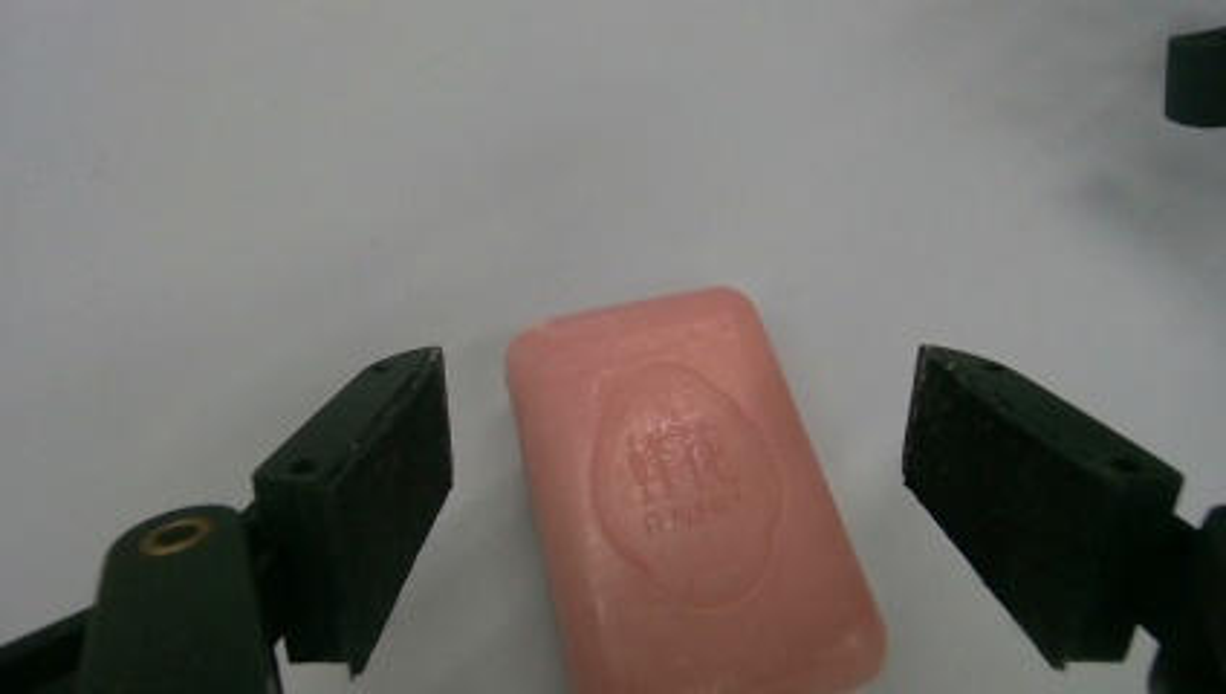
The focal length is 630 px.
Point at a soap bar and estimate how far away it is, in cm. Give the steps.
Pixel: (709, 585)
Edge pixels: (542, 536), (823, 479)
Apparent size = √((823 - 542)² + (536 - 479)²) = 287 px
True size ≈ 5.1 cm
Depth = focal length × true size / apparent size = 630 × 5.1 / 287 = 11.2 cm
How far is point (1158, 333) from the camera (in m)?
0.161
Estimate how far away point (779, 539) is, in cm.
10.7
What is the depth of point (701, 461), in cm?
11.2
